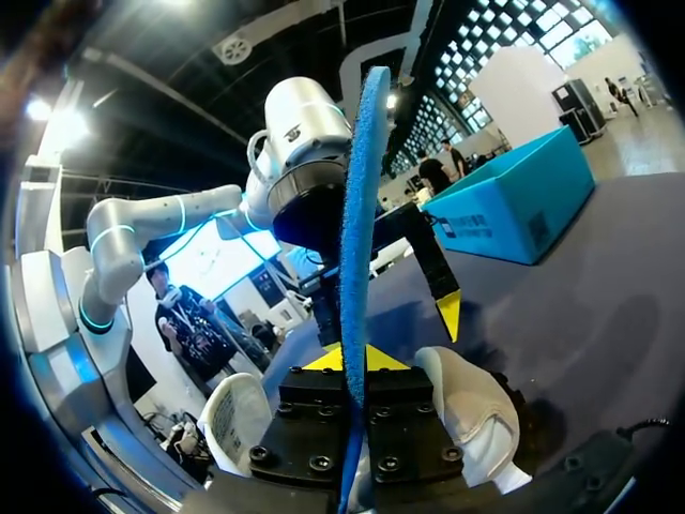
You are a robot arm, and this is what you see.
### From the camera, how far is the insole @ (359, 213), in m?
around 0.068 meters

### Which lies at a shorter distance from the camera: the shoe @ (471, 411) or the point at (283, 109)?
the shoe @ (471, 411)

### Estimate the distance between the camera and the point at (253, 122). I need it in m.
around 4.456 meters

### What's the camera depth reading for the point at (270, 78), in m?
around 3.498 meters

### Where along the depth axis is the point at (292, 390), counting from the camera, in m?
around 0.072 meters

